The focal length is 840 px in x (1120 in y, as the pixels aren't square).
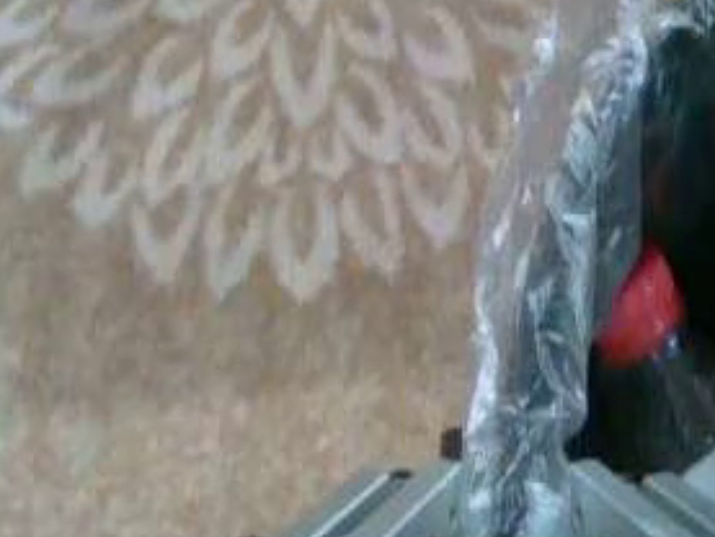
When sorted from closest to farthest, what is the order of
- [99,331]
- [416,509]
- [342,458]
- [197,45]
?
[416,509] → [342,458] → [99,331] → [197,45]

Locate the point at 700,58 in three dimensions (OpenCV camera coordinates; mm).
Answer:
(82, -38, 189)

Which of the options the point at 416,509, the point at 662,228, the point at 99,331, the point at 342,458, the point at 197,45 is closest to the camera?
the point at 416,509

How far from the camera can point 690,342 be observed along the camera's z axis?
270 millimetres

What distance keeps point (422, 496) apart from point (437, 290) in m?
0.33

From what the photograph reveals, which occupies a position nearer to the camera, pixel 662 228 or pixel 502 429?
pixel 502 429

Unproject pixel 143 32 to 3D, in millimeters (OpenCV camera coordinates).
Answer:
(-141, -119, 570)

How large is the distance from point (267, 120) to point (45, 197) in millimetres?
137

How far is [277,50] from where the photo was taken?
0.56 metres

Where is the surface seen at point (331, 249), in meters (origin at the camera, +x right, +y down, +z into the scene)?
(-0.014, -0.010, 0.503)

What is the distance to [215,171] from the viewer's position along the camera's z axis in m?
0.53

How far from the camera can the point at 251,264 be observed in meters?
0.50

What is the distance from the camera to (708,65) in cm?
19.3

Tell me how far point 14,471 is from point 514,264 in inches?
15.01

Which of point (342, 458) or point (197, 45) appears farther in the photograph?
point (197, 45)

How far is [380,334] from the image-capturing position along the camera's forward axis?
1.585 feet

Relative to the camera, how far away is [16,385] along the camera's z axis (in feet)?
1.61

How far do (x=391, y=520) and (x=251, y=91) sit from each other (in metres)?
0.42

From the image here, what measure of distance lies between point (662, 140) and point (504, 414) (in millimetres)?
84

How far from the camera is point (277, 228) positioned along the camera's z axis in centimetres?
51.1

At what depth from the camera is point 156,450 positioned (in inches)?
18.58

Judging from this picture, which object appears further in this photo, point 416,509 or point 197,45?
point 197,45

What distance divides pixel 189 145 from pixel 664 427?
1.160 ft
